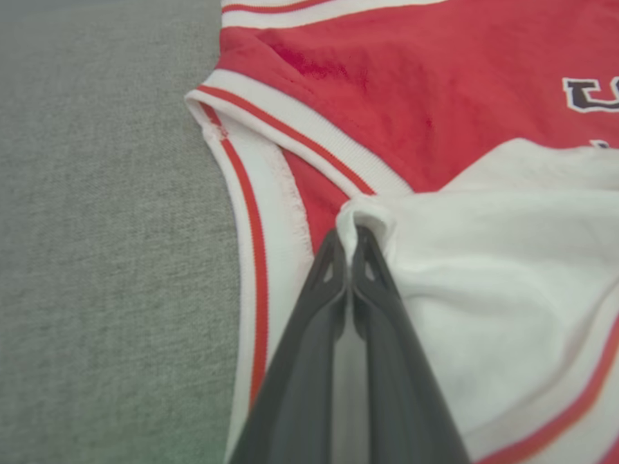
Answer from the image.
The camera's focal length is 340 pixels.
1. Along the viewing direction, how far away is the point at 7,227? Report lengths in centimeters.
11.9cm
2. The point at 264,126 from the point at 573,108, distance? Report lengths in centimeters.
12.4cm
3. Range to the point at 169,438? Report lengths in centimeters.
8.6cm
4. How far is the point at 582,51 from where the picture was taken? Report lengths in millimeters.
143mm
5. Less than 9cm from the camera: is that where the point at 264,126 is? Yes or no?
no
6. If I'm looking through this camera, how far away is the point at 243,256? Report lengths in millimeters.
106mm
